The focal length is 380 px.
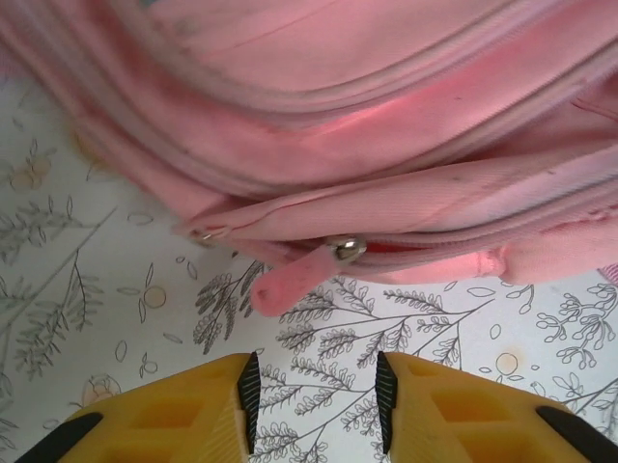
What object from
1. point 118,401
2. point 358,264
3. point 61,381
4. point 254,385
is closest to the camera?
point 118,401

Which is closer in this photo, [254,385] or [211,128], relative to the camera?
[254,385]

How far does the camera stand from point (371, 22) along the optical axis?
4.14 inches

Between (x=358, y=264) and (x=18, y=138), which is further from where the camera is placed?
(x=18, y=138)

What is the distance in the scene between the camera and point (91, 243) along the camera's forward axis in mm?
158

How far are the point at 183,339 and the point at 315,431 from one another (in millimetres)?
65

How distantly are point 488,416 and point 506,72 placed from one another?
0.328 ft

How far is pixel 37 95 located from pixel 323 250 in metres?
0.15

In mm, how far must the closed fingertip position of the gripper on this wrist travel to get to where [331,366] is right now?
64

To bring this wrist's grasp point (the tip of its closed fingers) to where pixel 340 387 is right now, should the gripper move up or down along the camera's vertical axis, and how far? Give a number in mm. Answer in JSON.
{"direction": "down", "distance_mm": 29}

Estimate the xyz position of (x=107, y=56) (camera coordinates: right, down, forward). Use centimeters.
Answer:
(-6.2, -5.3, 11.3)

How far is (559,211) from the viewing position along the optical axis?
0.10m

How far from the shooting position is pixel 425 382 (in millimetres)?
73

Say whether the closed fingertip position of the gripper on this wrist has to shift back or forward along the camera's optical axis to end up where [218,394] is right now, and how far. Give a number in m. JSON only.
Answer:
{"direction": "back", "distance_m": 0.024}

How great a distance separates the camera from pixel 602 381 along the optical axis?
15.4 cm

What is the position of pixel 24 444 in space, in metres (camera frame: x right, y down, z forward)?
(-0.116, 0.085, 0.150)

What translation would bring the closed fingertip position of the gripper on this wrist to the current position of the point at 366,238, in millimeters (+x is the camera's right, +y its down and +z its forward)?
(14, -32, 15)

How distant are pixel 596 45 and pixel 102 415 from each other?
0.16 m

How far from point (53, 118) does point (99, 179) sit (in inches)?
1.39

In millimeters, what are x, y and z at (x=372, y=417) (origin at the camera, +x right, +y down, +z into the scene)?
(24, 75, 152)

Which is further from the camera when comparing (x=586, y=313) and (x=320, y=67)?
(x=586, y=313)

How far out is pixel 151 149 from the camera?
0.386ft

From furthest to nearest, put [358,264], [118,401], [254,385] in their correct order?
1. [358,264]
2. [254,385]
3. [118,401]

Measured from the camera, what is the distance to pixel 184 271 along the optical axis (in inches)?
6.18

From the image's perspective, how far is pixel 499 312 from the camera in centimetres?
15.6

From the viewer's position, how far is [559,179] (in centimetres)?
9.3

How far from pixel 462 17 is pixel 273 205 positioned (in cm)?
7.5
